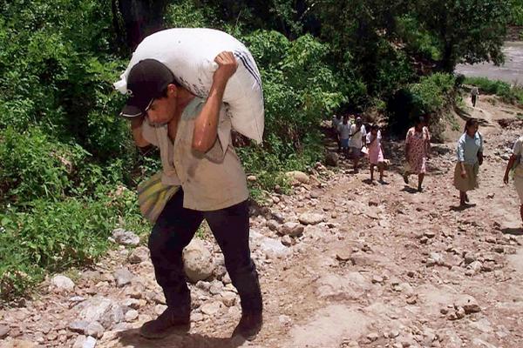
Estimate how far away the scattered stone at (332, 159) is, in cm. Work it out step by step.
Edges: (331, 151), (331, 166)
Physical size ≈ 25.0 cm
Size in the image = 166 - 151 = 15 px
Focal length ≈ 600 px
Depth = focal length × physical size / size in the image = 600 × 25.0 / 15 = 1000.0 cm
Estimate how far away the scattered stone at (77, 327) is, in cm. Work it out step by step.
Edges: (69, 324), (86, 328)
Physical size ≈ 10.2 cm
Size in the image = √((86 - 69)² + (328 - 324)²) = 17 px
Depth = focal length × physical size / size in the image = 600 × 10.2 / 17 = 360.0 cm
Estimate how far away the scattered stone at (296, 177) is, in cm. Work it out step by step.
Edges: (285, 173), (309, 180)
Physical size ≈ 33.1 cm
Size in the image = √((309 - 285)² + (180 - 173)²) = 25 px
Depth = focal length × physical size / size in the image = 600 × 33.1 / 25 = 794.4 cm
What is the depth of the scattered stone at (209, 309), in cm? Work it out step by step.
Edges: (200, 310), (220, 306)
Physical size ≈ 13.1 cm
Size in the image = √((220 - 200)² + (310 - 306)²) = 20 px
Depth = focal length × physical size / size in the image = 600 × 13.1 / 20 = 393.0 cm
